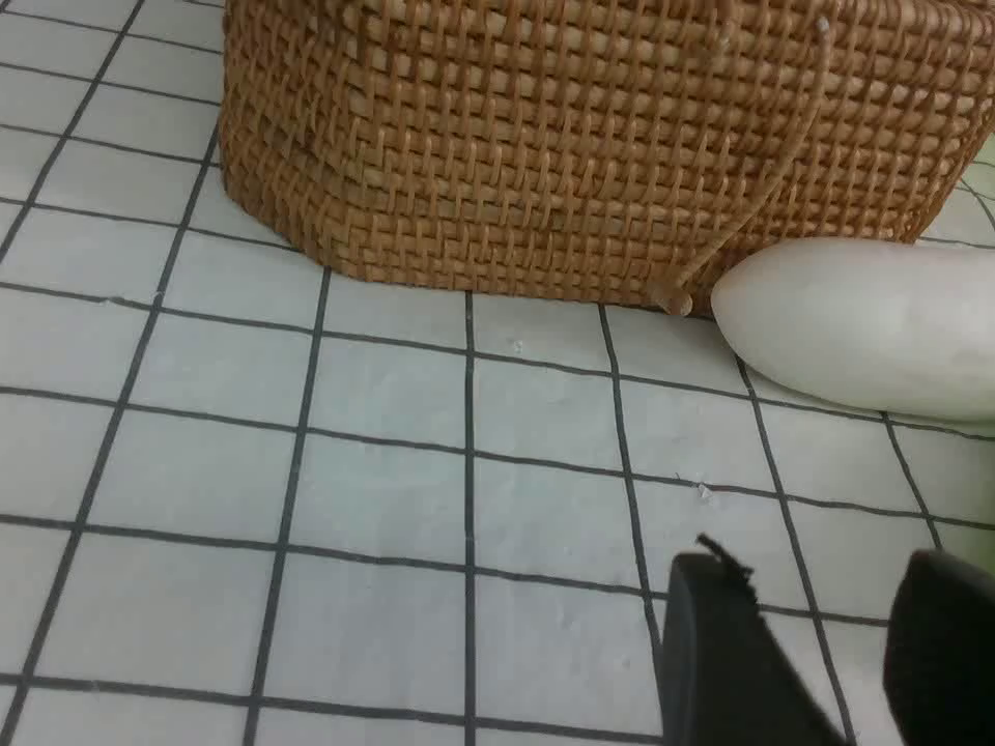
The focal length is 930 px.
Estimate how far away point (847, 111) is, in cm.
29.1
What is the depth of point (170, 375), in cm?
27.0
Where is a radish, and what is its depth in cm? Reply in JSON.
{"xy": [903, 325], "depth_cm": 28.7}
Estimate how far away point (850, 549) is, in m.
0.279
